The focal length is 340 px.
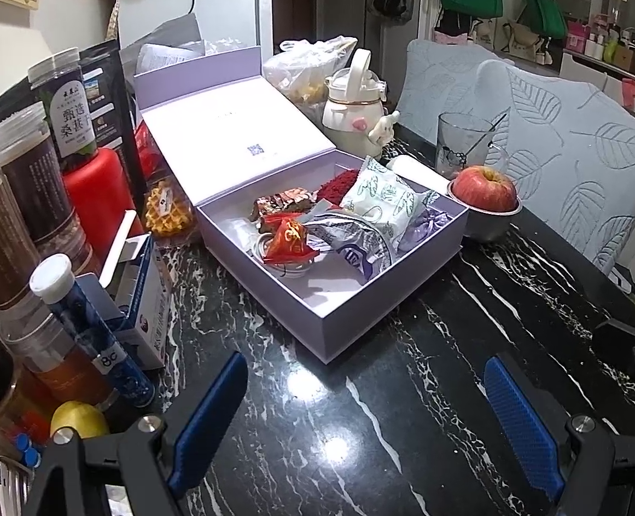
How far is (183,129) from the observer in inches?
16.57

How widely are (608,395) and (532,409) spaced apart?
26.3 cm

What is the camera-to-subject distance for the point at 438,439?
21.1 cm

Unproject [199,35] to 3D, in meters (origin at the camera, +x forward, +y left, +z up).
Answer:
(0.540, 0.254, 0.442)

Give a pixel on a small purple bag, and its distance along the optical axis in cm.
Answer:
(421, 224), 35.4 cm

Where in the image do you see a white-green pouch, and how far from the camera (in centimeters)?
(385, 200), 35.1 centimeters

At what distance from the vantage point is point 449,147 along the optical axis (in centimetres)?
43.3

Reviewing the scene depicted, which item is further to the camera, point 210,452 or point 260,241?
point 260,241

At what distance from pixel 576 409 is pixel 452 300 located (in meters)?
0.17

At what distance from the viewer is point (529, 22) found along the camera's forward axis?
5.201 ft

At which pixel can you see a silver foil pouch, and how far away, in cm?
(349,241), 32.3 cm

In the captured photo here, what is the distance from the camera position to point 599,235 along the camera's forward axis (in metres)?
0.41

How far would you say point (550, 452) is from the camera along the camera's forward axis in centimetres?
5.4

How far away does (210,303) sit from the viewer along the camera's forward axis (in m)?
0.33

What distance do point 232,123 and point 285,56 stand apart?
18.7 cm

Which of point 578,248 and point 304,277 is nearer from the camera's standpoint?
point 304,277

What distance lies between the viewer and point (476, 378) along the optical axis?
24.7 centimetres

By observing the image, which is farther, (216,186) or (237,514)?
(216,186)

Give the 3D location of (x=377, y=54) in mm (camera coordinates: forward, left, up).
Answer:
(2554, -472, 1808)

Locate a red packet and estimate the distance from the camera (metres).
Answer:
(288, 236), 0.305 metres

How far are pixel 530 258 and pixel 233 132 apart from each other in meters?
0.43

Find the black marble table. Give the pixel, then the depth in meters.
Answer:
(364, 465), 0.203 meters

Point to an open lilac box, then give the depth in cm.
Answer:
(380,293), 28.1 cm
